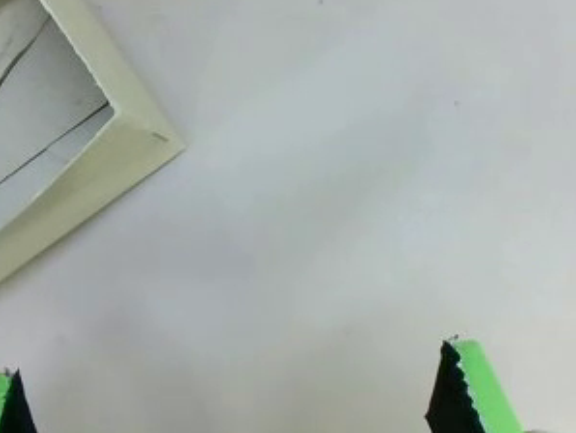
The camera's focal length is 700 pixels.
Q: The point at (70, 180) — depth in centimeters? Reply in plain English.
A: The distance from the camera to the point at (70, 180) comes out to 18.8 cm.
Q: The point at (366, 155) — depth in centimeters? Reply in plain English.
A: The distance from the camera to the point at (366, 155) comes out to 24.1 cm.
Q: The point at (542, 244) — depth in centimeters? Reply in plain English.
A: The distance from the camera to the point at (542, 244) comes out to 23.9 cm.
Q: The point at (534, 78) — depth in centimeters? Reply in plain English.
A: The distance from the camera to the point at (534, 78) comes out to 24.2 cm.
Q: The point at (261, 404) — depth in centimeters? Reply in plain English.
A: The distance from the camera to the point at (261, 404) comes out to 23.8 cm.
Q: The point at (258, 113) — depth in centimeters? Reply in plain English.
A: The distance from the camera to the point at (258, 113) comes out to 24.2 cm.
